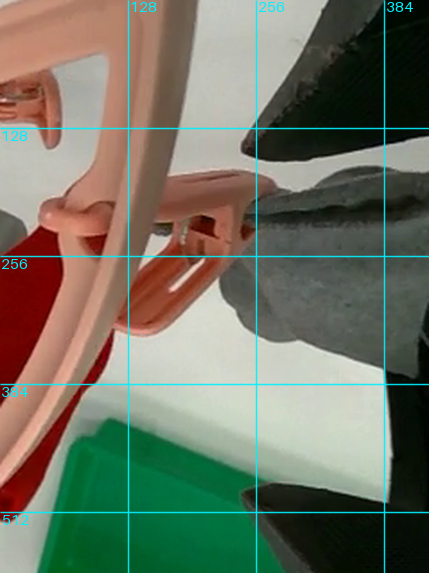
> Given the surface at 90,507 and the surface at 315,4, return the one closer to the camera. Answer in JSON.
{"value": "surface at 315,4"}
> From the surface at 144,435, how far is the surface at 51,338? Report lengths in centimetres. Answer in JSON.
{"value_cm": 53.9}
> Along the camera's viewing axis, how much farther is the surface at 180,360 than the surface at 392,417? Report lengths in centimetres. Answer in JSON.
{"value_cm": 35.9}
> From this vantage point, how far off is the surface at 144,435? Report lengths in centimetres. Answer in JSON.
{"value_cm": 66.0}
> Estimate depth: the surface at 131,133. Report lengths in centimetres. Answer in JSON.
{"value_cm": 12.0}
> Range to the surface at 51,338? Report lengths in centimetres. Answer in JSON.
{"value_cm": 13.8}
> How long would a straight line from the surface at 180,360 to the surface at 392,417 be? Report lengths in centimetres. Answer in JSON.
{"value_cm": 37.2}
